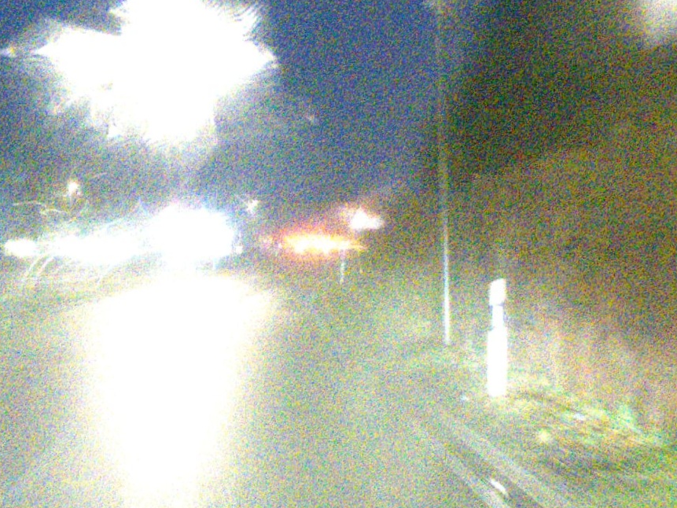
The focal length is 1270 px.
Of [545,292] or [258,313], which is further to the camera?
[258,313]

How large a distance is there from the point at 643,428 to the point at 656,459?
100 cm

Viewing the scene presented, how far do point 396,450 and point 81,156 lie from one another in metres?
44.4

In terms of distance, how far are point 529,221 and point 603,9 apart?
5.96m

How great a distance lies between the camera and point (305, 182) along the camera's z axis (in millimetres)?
53300

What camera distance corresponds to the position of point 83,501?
765cm

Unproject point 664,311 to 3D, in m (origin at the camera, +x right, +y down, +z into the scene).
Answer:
(2.31, 0.38, 9.26)

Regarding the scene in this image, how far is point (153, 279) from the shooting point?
52.8 m

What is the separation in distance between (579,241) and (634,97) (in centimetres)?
401

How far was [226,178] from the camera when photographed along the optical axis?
2093 inches

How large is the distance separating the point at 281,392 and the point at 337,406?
0.92 m

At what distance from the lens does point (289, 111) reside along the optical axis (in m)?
53.1

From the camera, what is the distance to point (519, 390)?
460 inches

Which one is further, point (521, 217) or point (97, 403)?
point (521, 217)

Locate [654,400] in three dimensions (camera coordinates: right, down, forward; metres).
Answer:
(2.14, 0.95, 8.86)

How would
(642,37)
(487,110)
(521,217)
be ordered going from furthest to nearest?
(487,110)
(521,217)
(642,37)

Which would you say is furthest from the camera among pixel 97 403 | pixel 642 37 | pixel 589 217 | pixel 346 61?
pixel 346 61

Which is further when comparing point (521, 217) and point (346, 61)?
point (346, 61)

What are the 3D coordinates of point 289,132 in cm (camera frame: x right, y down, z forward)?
(-204, -486, 5312)

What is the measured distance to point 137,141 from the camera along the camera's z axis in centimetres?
5264

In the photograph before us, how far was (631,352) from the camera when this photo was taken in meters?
9.83

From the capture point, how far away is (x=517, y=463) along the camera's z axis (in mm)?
9039

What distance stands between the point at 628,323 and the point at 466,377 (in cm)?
339
